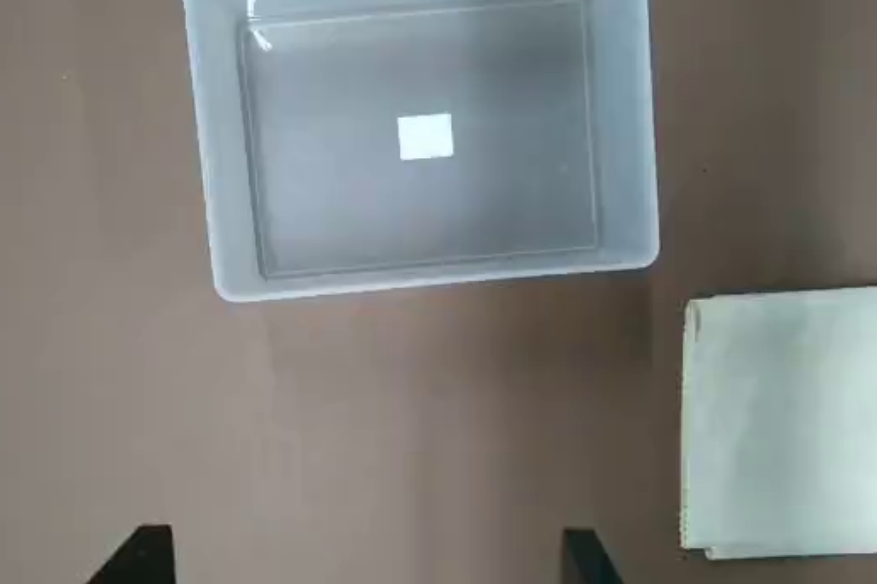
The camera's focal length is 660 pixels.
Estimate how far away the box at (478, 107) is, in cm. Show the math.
Actual size ≈ 32.3 cm
Edges: (198, 131), (651, 93)
Size in pixels = √((651 − 198)² + (131 − 93)²) = 455 px
Depth = focal length × actual size ÷ size in pixels = 660 × 32.3 ÷ 455 = 46.9 cm
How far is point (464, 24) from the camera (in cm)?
55.8
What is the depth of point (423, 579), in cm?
60.5
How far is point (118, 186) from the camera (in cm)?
56.7
